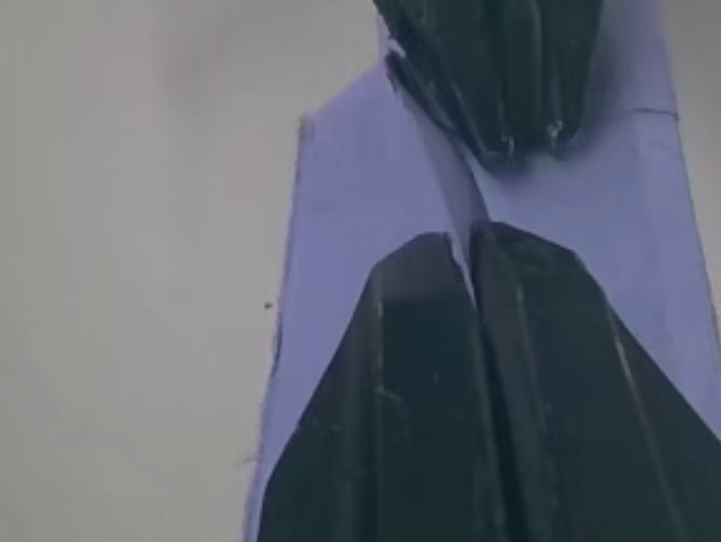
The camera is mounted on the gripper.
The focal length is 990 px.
Input: Need depth of the surface at (618, 200) from the camera. A rough figure will do. Answer in a sentence.
Output: Looking through the camera, the surface at (618, 200) is about 106 mm away.
Input: Camera-to-surface at (548, 104) range? A rough figure will do. Answer in a sentence.
Output: The picture puts the surface at (548, 104) at a depth of 106 mm.
Input: Is the surface at (359, 371) set back farther from the camera than the surface at (651, 311)? Reply YES or NO.
Output: NO
Input: Along the viewing direction, how far away is the surface at (364, 354)? A rough figure will do. Answer in a sentence.
Output: The picture puts the surface at (364, 354) at a depth of 76 mm.
Input: How far away does the surface at (361, 437) sit from the point where this was shot? A rough figure will do. Answer in a sentence.
Output: Measured from the camera, the surface at (361, 437) is 69 mm away.
Input: Guess how far the surface at (452, 535) is from the lens. A rough figure will do. Tell me briefly.
Output: The depth at the surface at (452, 535) is 63 mm.
Input: what's the real distance the surface at (618, 200) to the surface at (651, 311)
A rough figure will do. Answer in a sentence.
Output: Taking depth into account, the surface at (618, 200) and the surface at (651, 311) are 13 mm apart.
